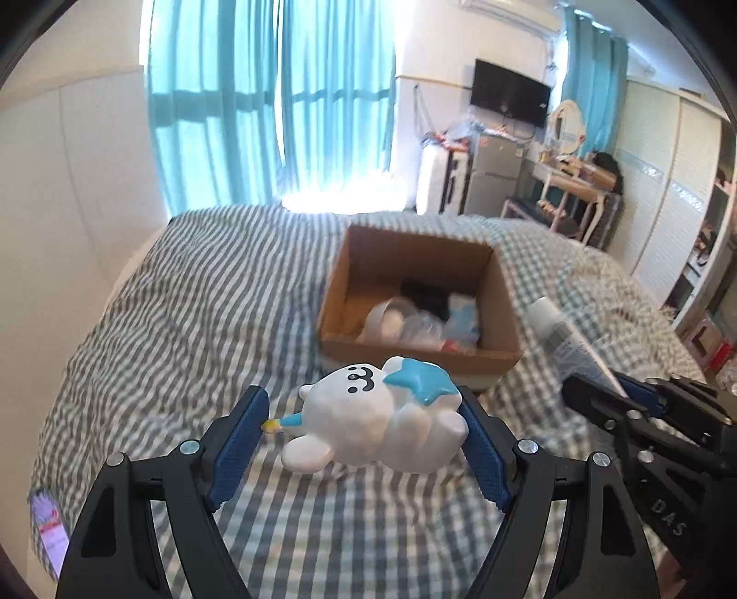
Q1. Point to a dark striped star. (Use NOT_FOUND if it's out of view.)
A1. NOT_FOUND

Q2. Next: the spot at (371, 159) or the small fridge, which is closer to the camera? (Use NOT_FOUND if it's out of view.)
A2. The small fridge

Q3. Any blue star in view?
A3. Yes

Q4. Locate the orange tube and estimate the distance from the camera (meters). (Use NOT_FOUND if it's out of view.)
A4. NOT_FOUND

Q5. Point to the tube. (Use NOT_FOUND if it's out of view.)
A5. (561, 332)

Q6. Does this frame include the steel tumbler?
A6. No

Q7. Distance of the grey-and-white checked bedspread seen at (207, 322) relative to the spot at (127, 312)? Give it in meters. (Use NOT_FOUND if it's out of view.)
A7. About 0.22m

